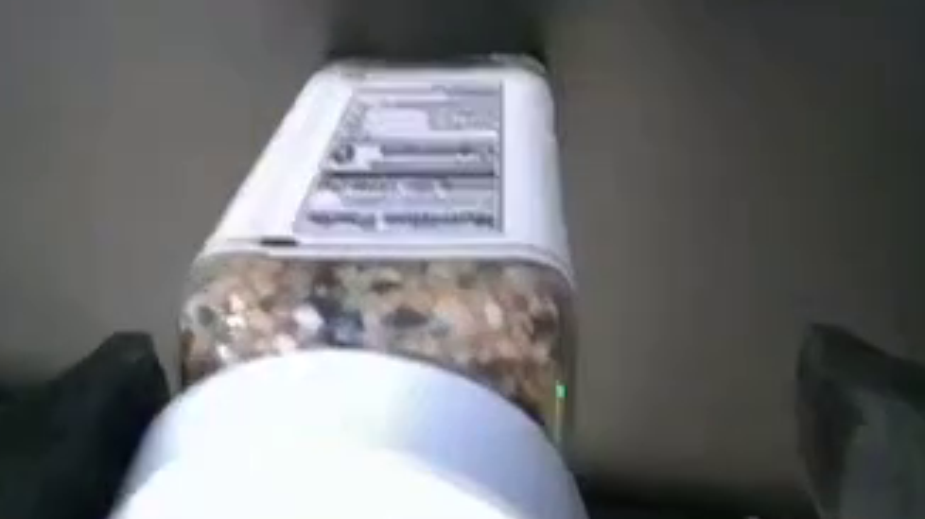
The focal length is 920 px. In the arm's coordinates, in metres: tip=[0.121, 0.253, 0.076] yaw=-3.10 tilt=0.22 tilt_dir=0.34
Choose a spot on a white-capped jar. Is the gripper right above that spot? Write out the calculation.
White-capped jar: at (375, 364)
Spot straight below the gripper: (478, 381)
Offset right in the image ≈ -0.005 m
Offset up in the image ≈ 0.019 m
Image right, in the arm's axes = (cos(yaw), sin(yaw)) = (cos(-3.10), sin(-3.10)) = (-0.999, -0.042)
Image up, in the arm's axes = (-sin(yaw), cos(yaw)) = (0.042, -0.999)
Move = offset right × image right + offset up × image up = -0.005 × (-0.999, -0.042) + 0.019 × (0.042, -0.999) = (0.006, -0.019) m
Target = tip + move = (0.121, 0.253) + (0.006, -0.019) = (0.127, 0.234) m
Distance to move = √(0.006² + (-0.019)²) = 0.01992 m
Lined up (within 0.02 m)? 0.01992 < 0.02, so yes
